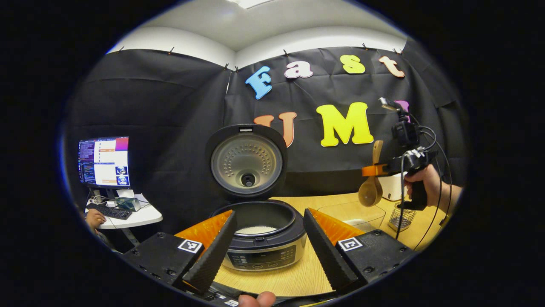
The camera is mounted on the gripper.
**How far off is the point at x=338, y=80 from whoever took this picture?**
0.658 metres.

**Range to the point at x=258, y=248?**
0.161 metres.

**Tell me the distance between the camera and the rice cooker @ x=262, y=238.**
0.185 metres.

